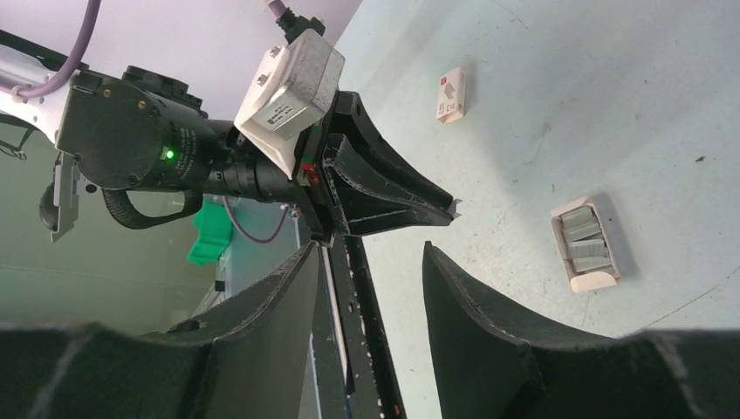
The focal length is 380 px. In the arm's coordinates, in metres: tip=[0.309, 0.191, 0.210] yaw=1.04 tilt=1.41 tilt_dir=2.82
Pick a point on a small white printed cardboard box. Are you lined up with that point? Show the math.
Small white printed cardboard box: at (450, 98)
Going straight down, the gripper lands at: (593, 306)
Offset right in the image ≈ -0.088 m
Offset up in the image ≈ 0.233 m
Image right, in the arm's axes = (cos(yaw), sin(yaw)) = (cos(1.04), sin(1.04)) = (0.506, 0.862)
Image up, in the arm's axes = (-sin(yaw), cos(yaw)) = (-0.862, 0.506)
Move = offset right × image right + offset up × image up = -0.088 × (0.506, 0.862) + 0.233 × (-0.862, 0.506) = (-0.245, 0.042) m
New position = tip + move = (0.309, 0.191) + (-0.245, 0.042) = (0.064, 0.233) m
Length of the move = √((-0.245)² + 0.042²) = 0.249 m
Lined up (within 0.02 m)? 0.249 ≥ 0.02, so no
